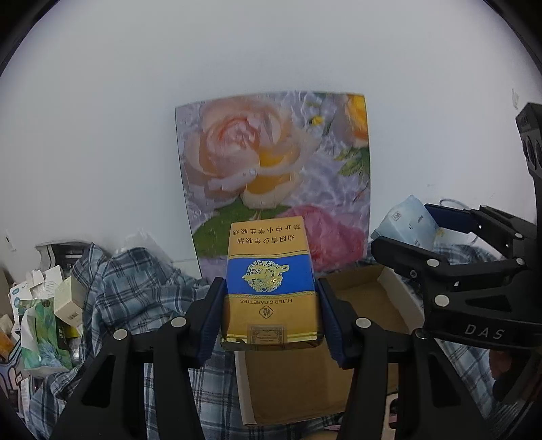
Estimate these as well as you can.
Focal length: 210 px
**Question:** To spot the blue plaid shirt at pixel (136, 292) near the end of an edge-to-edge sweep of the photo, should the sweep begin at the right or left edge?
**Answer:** right

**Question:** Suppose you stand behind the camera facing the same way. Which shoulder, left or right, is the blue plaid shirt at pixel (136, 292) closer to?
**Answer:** left

